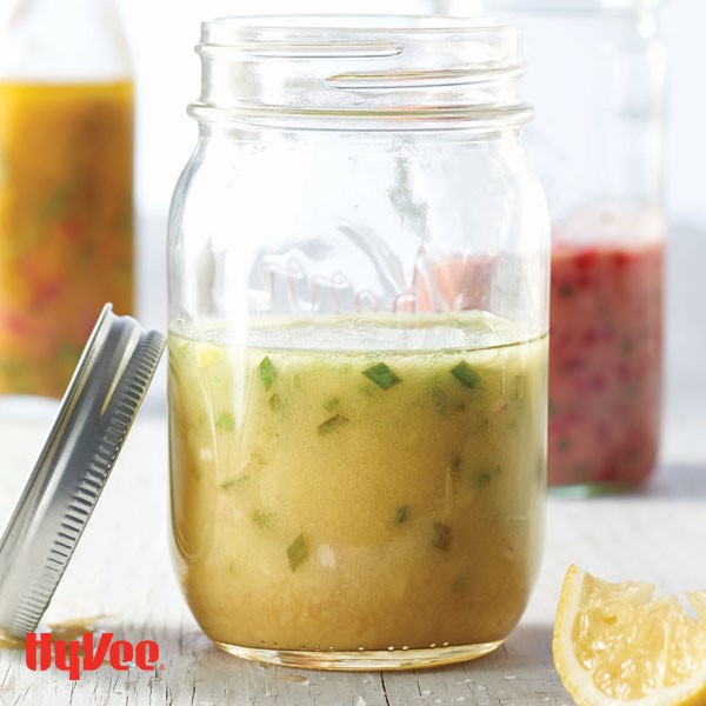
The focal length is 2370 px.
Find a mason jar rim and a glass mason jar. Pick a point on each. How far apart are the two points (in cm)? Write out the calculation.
Mason jar rim: at (361, 71), depth ≈ 48.8 cm
Glass mason jar: at (357, 341), depth ≈ 49.5 cm
Gap in the image plane ≈ 5.6 cm
Depth gap = 49.5 - 48.8 = 0.7 cm
Distance = sqrt(gap in the image plane^2 + depth gap^2) = sqrt(5.6^2 + 0.7^2) = 5.6 cm
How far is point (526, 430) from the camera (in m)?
0.504
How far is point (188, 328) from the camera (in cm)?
50.9
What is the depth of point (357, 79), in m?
0.488
